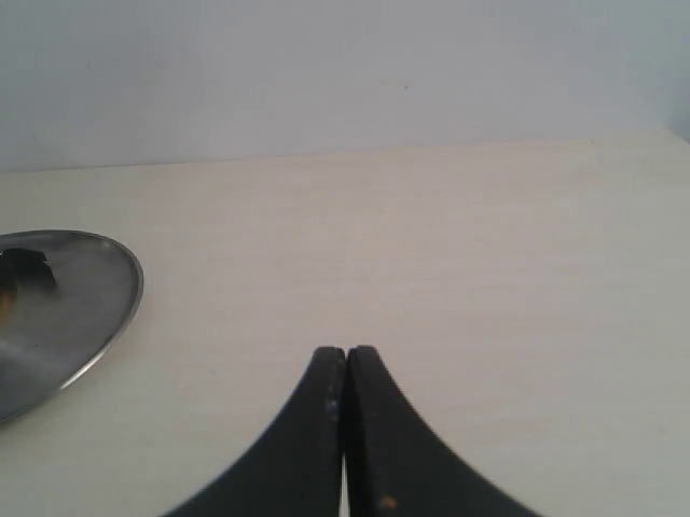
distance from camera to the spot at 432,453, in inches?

3.0

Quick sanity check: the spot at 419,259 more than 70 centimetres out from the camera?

no

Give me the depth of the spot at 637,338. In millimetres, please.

390

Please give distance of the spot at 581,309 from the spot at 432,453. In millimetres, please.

384

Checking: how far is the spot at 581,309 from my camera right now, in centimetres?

41.7

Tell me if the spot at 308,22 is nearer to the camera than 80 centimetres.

yes

